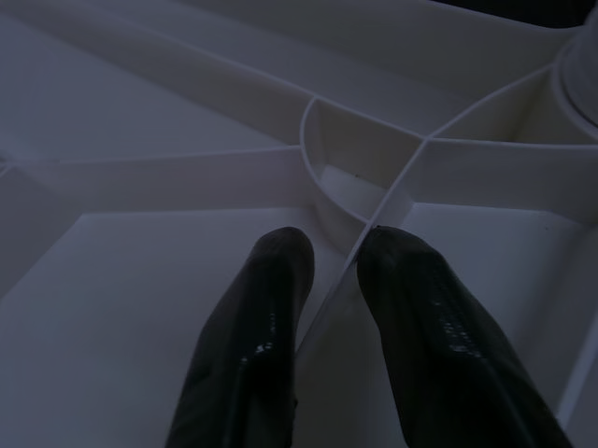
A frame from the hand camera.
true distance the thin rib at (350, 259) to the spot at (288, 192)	47 mm
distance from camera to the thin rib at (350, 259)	95 mm
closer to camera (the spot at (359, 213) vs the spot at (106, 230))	the spot at (359, 213)
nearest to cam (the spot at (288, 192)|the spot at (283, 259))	the spot at (283, 259)
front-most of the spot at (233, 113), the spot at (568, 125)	the spot at (568, 125)
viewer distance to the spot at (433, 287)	66 mm
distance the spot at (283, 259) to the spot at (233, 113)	122 mm
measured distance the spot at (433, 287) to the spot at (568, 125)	79 mm
